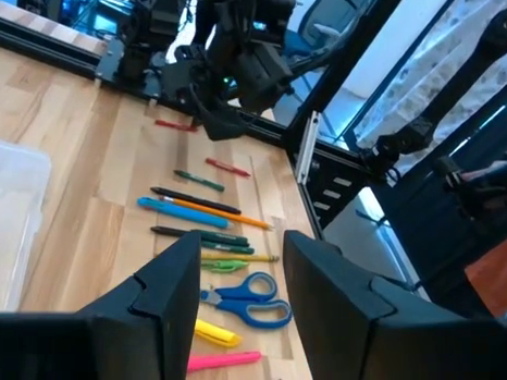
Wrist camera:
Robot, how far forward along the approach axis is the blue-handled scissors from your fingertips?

0.260 meters.

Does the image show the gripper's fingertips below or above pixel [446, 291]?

Above.

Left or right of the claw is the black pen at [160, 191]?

Left.

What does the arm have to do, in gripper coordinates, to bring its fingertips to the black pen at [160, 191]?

0.087 meters to the left; 0.124 meters down; 0.383 meters forward.

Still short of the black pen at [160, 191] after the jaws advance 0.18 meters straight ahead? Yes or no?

Yes.

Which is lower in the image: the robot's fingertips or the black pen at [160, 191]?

The robot's fingertips.

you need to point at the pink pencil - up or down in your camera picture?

Down.

